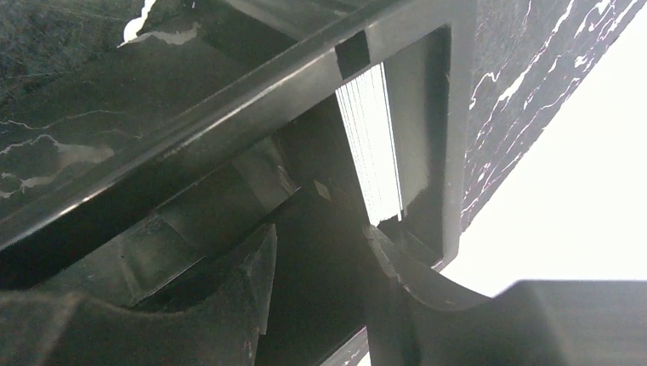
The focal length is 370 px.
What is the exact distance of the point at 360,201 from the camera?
4.90 inches

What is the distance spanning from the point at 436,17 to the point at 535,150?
1.180ft

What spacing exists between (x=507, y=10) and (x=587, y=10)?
0.11 m

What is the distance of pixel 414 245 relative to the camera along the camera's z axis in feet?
0.48

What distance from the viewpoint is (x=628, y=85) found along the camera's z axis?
1.171ft

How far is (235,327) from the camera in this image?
0.256 ft

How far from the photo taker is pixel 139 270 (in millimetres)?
150

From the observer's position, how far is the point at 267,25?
82 mm

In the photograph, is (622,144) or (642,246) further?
(622,144)

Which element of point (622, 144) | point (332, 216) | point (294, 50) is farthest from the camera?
point (622, 144)

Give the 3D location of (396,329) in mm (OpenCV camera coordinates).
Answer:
(15, 29, 74)

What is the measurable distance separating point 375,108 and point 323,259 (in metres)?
0.07

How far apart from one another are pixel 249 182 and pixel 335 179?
50 millimetres

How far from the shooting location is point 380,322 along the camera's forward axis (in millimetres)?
94

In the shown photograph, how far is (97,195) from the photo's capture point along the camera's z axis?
5.3 cm

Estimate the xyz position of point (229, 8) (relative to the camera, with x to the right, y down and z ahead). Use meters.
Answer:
(-0.024, -0.045, 0.094)

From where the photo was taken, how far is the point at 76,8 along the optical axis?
0.10 metres

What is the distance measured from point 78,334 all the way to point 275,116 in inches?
1.64

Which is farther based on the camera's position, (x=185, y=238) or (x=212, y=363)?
(x=185, y=238)

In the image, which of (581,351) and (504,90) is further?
(504,90)

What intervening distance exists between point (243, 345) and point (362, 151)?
59 millimetres

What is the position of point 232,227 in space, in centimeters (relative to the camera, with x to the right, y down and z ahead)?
(-4.1, 2.0, 16.6)

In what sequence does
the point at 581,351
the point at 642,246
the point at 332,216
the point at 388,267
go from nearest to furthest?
the point at 581,351, the point at 388,267, the point at 332,216, the point at 642,246
